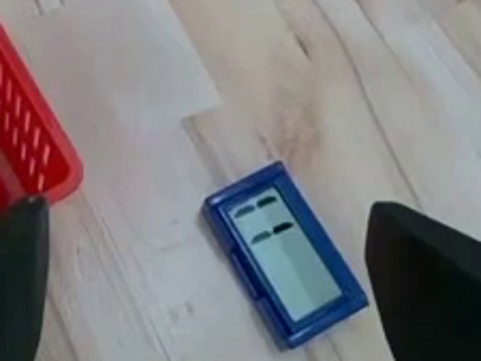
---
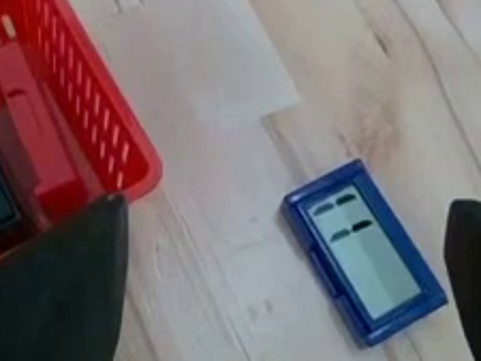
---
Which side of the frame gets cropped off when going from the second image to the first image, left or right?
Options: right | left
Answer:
left
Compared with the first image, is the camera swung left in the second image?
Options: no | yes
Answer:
yes
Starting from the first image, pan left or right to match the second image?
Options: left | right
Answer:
left
